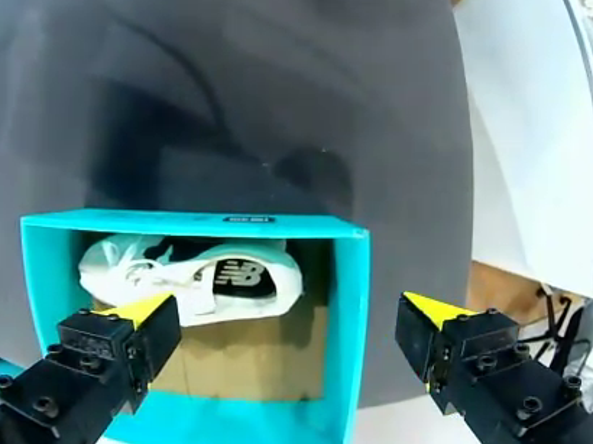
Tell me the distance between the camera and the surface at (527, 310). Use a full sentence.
In camera coordinates, the surface at (527, 310) has a depth of 1.357 metres.
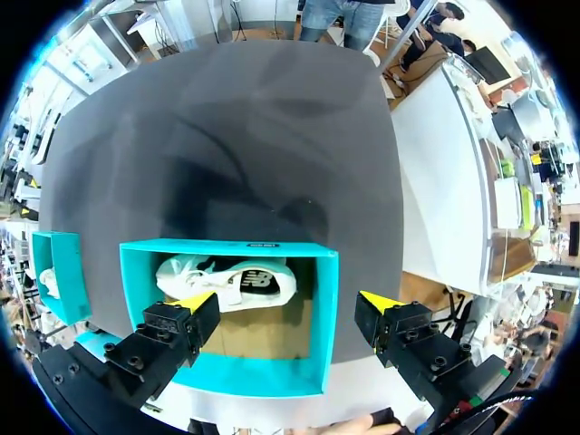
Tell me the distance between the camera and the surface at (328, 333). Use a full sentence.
In camera coordinates, the surface at (328, 333) has a depth of 0.268 metres.
